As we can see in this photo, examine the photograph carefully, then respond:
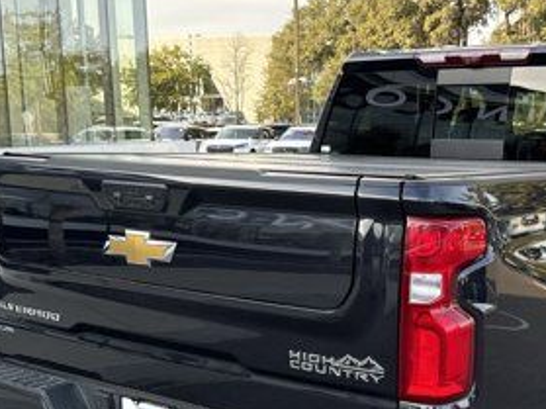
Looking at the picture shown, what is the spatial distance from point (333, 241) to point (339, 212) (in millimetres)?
80

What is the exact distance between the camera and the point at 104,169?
9.66 feet

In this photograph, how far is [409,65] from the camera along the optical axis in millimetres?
4400

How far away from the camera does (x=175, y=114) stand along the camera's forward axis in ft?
248

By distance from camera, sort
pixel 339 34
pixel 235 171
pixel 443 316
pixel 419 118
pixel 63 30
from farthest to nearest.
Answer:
pixel 339 34, pixel 63 30, pixel 419 118, pixel 235 171, pixel 443 316

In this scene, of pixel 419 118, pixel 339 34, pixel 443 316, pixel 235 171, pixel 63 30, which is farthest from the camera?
pixel 339 34

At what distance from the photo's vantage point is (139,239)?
2.79 m

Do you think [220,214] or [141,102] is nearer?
[220,214]

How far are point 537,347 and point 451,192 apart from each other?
596 mm

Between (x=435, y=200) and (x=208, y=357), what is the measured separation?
90 centimetres

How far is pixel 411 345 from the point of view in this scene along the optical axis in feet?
7.28

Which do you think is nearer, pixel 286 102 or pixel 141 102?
pixel 141 102

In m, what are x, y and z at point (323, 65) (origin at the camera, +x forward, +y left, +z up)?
(57.80, -3.36, 8.91)

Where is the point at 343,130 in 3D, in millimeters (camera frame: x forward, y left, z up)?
(4798, -386, 398)

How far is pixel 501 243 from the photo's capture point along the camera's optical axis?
2.34 metres

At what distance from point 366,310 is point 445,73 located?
7.53 feet

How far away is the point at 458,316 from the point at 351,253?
12.8 inches

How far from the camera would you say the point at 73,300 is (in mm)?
3028

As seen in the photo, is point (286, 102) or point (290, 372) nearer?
point (290, 372)

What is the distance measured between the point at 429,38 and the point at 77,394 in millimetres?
42462

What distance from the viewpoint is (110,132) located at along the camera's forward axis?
19.0 m

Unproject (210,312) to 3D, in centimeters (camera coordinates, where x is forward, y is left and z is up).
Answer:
(262, 19, -32)

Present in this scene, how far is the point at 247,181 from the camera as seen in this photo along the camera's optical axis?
2.54m
